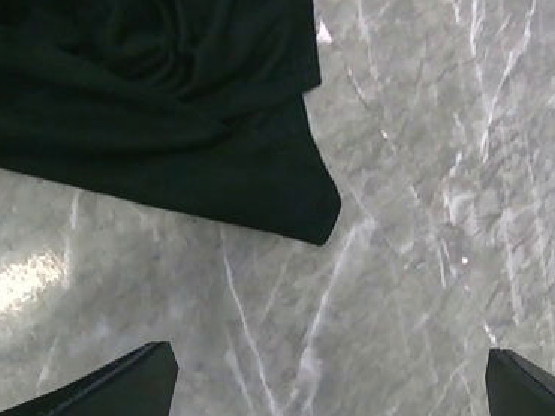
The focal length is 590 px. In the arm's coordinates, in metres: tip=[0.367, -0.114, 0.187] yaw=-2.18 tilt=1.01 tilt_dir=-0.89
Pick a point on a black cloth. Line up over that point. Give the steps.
Black cloth: pixel (130, 62)
Going straight down, the gripper lands at: (208, 342)
Offset right in the image ≈ -0.045 m
Offset up in the image ≈ 0.126 m
Image right, in the arm's axes = (cos(yaw), sin(yaw)) = (cos(-2.18), sin(-2.18)) = (-0.572, -0.820)
Image up, in the arm's axes = (-sin(yaw), cos(yaw)) = (0.820, -0.572)
Move = offset right · image right + offset up · image up = -0.045 · (-0.572, -0.820) + 0.126 · (0.820, -0.572) = (0.129, -0.035) m
Goal = tip + move = (0.367, -0.114) + (0.129, -0.035) = (0.496, -0.149) m
Distance to move = √(0.129² + (-0.035)²) = 0.134 m
Lined up already (within 0.02 m)? 0.134 ≥ 0.02, so no
